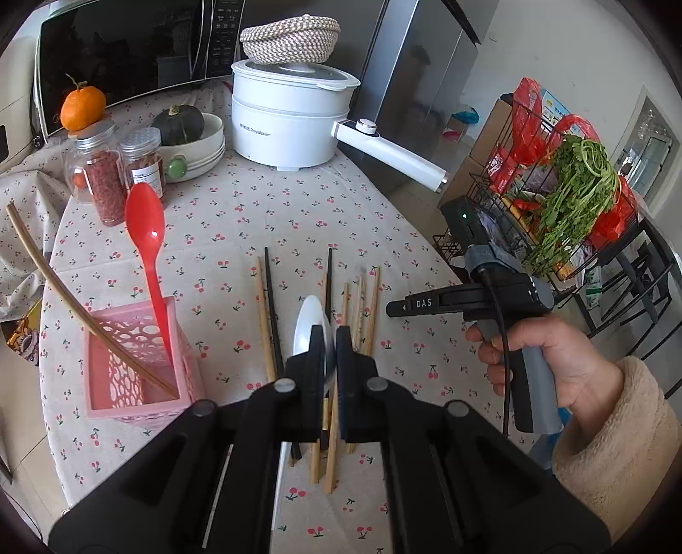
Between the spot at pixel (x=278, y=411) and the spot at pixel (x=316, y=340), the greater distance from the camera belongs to the spot at pixel (x=316, y=340).
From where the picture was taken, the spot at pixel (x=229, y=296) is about 27.8 cm away.
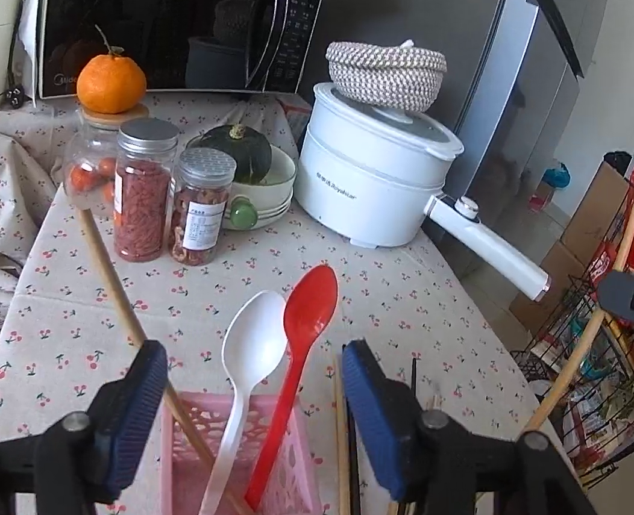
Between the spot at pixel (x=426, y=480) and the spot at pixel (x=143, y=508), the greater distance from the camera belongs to the spot at pixel (x=143, y=508).
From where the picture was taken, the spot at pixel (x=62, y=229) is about 36.1 cm away.
